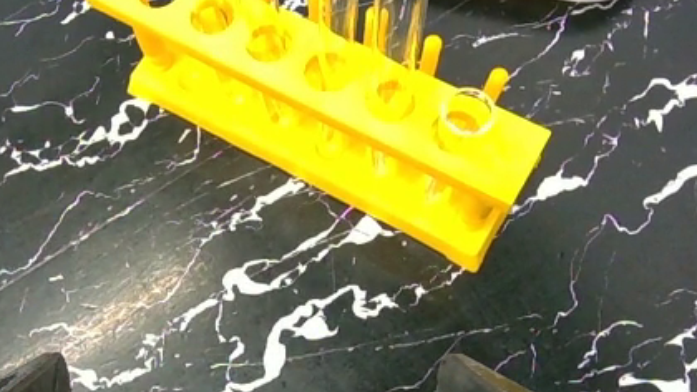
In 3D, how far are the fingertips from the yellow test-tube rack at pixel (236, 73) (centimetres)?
19.3
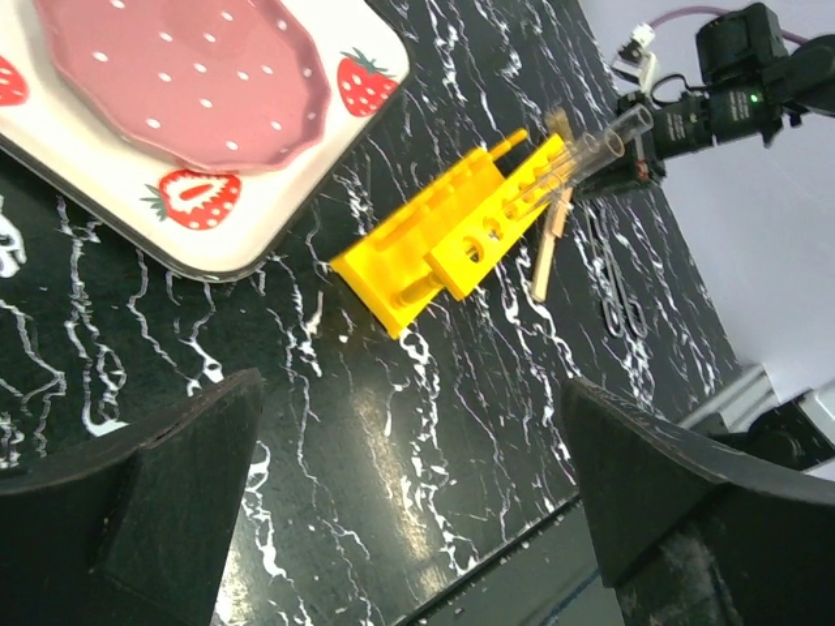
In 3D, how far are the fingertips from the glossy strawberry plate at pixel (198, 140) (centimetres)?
28.8
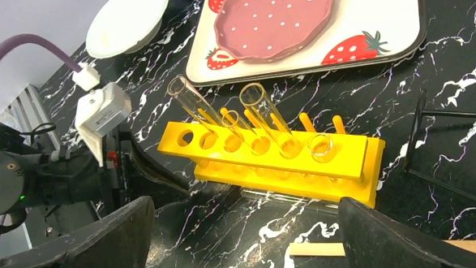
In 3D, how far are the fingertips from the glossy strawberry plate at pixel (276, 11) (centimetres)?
43.0
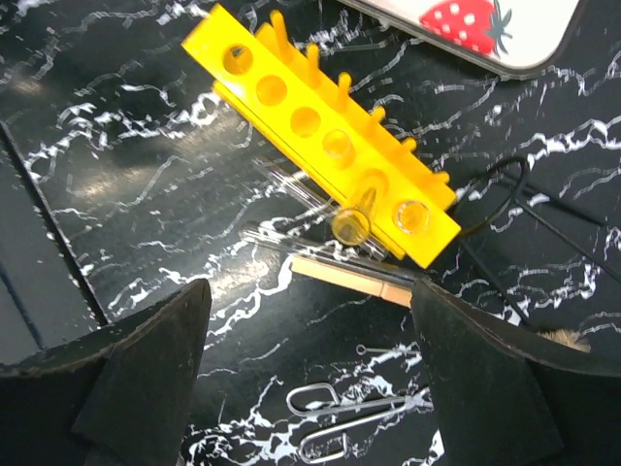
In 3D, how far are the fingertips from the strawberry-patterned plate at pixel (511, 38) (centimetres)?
33.0
